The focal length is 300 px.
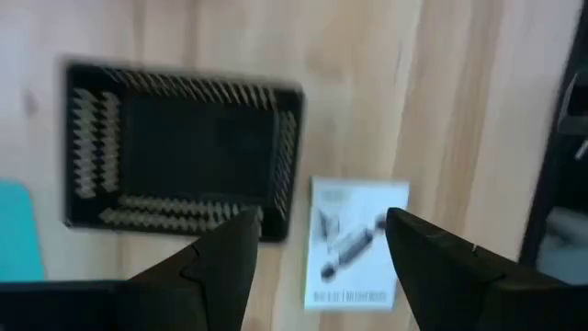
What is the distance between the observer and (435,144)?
0.846 ft

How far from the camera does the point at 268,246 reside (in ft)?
0.859

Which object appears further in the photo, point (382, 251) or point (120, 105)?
point (382, 251)

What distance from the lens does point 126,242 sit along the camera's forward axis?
0.252 m

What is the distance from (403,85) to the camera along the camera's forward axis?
247 millimetres

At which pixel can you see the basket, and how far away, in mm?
(182, 151), 241 mm

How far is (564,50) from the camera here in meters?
0.253

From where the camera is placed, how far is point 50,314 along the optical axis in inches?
1.39

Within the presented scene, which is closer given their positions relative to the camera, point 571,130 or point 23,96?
point 23,96

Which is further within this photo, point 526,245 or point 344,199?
point 526,245

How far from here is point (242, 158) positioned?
9.66 inches

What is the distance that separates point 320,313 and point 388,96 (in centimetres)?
20.6

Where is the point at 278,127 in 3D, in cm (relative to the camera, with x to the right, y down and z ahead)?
(-1.5, -3.3, 24.3)

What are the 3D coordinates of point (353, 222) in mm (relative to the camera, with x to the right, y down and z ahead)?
(47, 45, 248)

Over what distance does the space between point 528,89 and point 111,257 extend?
38.9 cm

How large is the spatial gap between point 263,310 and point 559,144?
307 millimetres

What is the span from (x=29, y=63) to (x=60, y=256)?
156 millimetres

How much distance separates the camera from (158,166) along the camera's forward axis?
24.2cm
